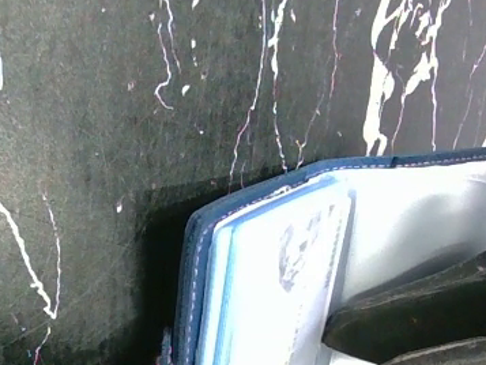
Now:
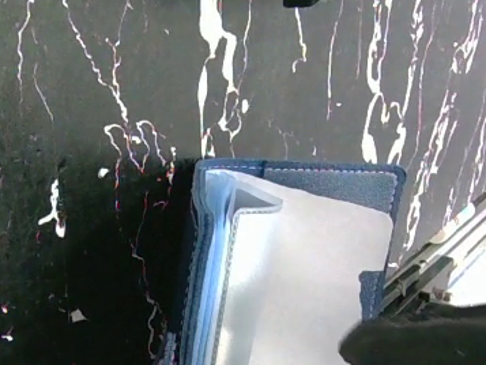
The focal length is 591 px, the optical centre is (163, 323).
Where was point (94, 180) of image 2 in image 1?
hidden
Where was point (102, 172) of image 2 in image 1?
hidden
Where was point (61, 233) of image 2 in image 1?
hidden
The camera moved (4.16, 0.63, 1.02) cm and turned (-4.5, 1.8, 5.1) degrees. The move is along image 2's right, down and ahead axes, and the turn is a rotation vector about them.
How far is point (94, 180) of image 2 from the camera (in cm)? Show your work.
Match in image 1: hidden, so can't triangulate
Depth ~ 16.4 cm
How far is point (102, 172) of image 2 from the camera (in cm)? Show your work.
Match in image 1: hidden, so can't triangulate
Depth ~ 16.6 cm
